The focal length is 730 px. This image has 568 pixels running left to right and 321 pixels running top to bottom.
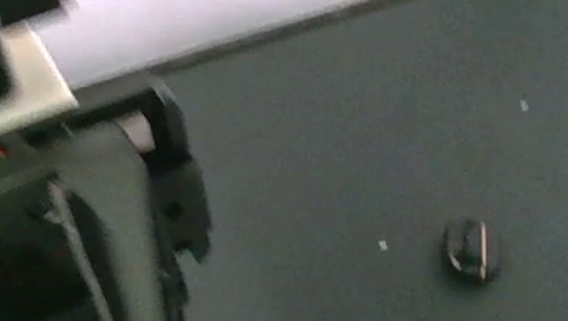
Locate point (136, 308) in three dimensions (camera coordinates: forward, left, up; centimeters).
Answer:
(15.7, 3.3, -3.3)

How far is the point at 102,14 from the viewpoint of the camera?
746mm

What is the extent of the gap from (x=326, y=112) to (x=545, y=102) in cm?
21.4

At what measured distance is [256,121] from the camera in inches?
28.17

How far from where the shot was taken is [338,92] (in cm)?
74.7

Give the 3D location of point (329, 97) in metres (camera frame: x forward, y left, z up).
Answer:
(0.741, -0.043, 0.063)

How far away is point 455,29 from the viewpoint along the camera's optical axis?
2.691ft

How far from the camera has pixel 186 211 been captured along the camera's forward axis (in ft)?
0.67

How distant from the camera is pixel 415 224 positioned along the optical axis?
646 millimetres

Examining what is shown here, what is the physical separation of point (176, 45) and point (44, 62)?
657 millimetres

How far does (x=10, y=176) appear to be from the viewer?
0.551 ft

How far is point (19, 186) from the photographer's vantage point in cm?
16.6

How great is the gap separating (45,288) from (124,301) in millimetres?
44

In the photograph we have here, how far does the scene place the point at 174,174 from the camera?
19.4 centimetres

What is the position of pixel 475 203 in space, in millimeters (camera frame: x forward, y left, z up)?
(664, -164, -37)

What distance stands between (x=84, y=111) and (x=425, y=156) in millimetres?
541

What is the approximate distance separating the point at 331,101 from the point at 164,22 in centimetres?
20.8

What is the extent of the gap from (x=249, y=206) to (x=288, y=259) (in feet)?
0.21
